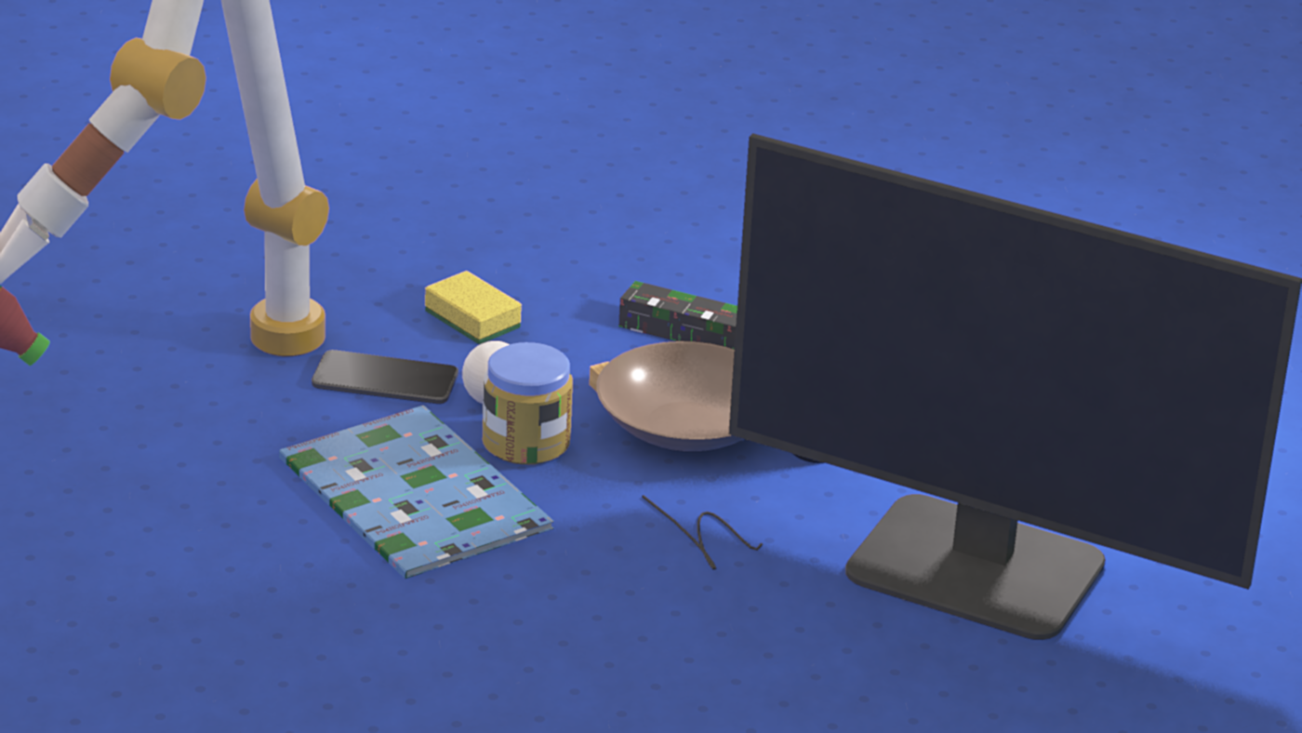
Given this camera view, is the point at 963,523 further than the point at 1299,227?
No

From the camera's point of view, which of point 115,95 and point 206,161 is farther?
point 206,161

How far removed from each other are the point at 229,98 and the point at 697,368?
83.1 cm

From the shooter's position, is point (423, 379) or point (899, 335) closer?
point (899, 335)

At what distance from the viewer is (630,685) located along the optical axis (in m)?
3.122

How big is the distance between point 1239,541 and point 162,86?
107.3 centimetres

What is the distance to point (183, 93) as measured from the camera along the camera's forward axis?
3.135 m

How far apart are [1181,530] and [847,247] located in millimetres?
407

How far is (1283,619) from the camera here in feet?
10.696

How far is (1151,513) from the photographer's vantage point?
10.440 feet

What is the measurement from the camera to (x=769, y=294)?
3263 millimetres

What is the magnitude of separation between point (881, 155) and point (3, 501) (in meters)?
1.211

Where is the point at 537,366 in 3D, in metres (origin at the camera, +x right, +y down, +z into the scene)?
(-0.114, 0.000, 3.406)

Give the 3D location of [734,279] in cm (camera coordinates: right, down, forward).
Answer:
(9.2, -9.6, 377.1)

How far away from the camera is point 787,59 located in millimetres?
4250

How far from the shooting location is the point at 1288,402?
3.602 meters

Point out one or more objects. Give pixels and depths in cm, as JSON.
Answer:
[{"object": "monitor", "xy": [1006, 383], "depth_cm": 318.8}, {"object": "jar", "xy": [527, 404], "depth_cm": 338.6}]

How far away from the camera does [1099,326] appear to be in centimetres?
311.4
